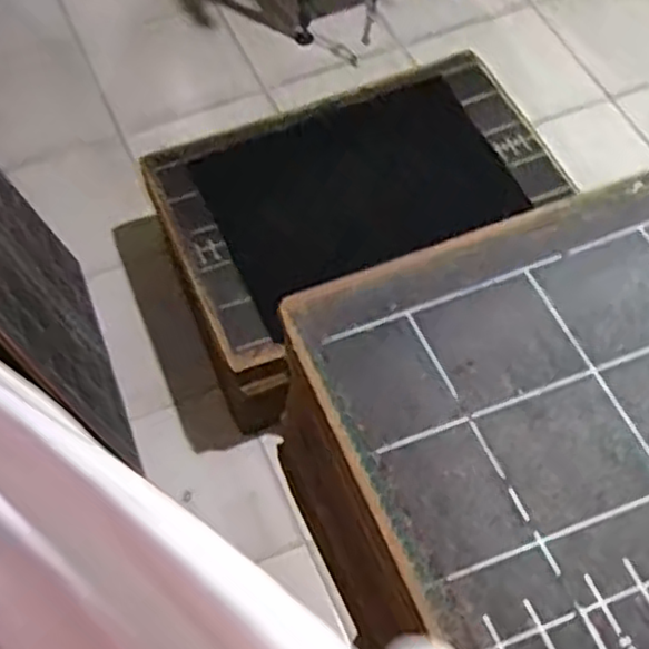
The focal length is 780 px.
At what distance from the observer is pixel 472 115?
1794mm

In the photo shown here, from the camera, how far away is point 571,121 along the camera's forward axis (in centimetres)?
208.8

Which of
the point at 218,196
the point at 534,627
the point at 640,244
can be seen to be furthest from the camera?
the point at 218,196

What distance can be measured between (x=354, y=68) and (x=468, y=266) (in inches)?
71.75

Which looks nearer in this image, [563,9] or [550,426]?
[550,426]

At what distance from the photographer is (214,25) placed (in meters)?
2.388

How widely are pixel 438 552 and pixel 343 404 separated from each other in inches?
4.99

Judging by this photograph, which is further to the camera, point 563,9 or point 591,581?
point 563,9

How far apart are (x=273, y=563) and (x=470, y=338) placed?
1020mm

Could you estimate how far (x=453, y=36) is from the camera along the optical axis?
2.484m

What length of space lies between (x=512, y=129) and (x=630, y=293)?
4.098 ft

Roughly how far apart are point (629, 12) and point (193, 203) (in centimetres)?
153.9

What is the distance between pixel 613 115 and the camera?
6.979 feet

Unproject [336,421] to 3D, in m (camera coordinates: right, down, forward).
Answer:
(0.009, 0.070, 0.544)

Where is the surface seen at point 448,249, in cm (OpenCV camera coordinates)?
(9.8, -5.5, 64.4)

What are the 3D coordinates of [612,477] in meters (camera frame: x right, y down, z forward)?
(0.193, 0.104, 0.518)

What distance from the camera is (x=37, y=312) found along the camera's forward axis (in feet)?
4.468

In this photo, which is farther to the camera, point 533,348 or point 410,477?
point 533,348

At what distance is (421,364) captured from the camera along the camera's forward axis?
1.883 feet

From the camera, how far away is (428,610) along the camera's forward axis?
18.21 inches

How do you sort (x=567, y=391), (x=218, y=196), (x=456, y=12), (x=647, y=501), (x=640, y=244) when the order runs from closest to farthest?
1. (x=647, y=501)
2. (x=567, y=391)
3. (x=640, y=244)
4. (x=218, y=196)
5. (x=456, y=12)

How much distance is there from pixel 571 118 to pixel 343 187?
2.322 ft

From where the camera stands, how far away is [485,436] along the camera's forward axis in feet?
1.763
